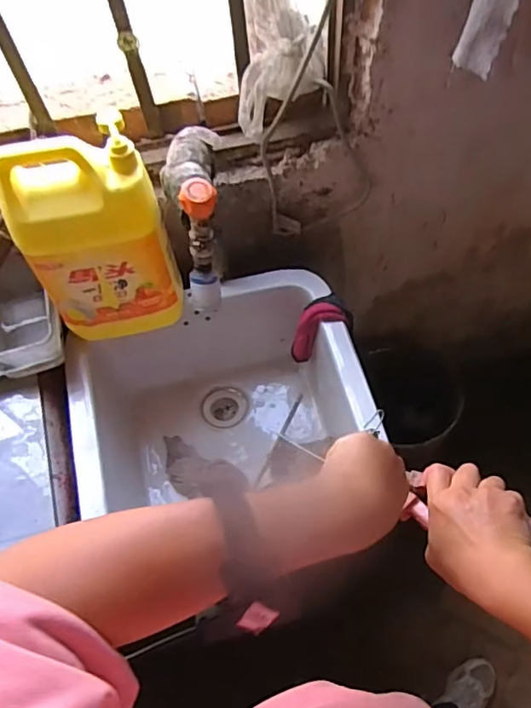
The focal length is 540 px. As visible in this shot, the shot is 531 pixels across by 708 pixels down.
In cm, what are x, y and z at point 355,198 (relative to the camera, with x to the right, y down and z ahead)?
(15.3, -24.4, 93.9)

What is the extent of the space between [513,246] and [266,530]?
1049mm

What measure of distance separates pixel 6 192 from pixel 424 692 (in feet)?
4.27

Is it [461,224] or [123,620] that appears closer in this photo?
[123,620]

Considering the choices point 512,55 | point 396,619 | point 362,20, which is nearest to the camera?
point 512,55

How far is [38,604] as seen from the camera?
25.8cm

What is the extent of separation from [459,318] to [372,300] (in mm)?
294

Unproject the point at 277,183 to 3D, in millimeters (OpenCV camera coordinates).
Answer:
(24, -254, 911)

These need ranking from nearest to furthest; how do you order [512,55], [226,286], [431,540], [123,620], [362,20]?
[123,620]
[431,540]
[512,55]
[362,20]
[226,286]

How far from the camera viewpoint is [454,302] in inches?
51.04

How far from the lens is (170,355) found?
99.9cm

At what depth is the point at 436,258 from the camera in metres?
1.15

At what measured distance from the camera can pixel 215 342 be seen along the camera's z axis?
1023 mm

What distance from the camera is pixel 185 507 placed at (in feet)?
1.07

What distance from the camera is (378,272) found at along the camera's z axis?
1134 millimetres

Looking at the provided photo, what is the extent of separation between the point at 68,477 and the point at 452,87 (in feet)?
2.56

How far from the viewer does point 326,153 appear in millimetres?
886

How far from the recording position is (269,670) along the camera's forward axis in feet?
3.75

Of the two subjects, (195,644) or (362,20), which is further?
(195,644)

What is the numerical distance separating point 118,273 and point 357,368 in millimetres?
377

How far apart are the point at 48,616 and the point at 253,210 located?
77.6 centimetres

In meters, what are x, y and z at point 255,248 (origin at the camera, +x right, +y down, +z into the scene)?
(-0.012, -0.175, 1.011)

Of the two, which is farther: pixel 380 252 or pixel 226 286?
pixel 380 252
